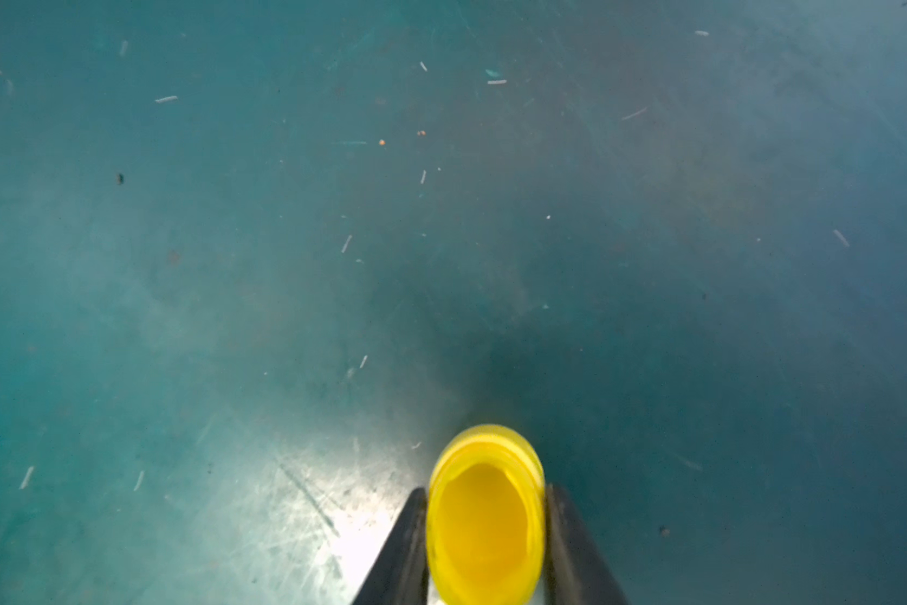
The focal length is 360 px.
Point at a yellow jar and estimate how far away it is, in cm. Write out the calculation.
Position in the image: (484, 525)
Opposite edges: (426, 525), (544, 525)
Span in pixels = 544 − 426 = 118 px
Real span ≈ 2.7 cm
Depth = focal length × real span ÷ span in pixels = 360 × 2.7 ÷ 118 = 8.2 cm
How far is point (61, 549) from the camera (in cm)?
11.6
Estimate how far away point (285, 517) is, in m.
0.114
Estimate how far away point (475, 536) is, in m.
0.083
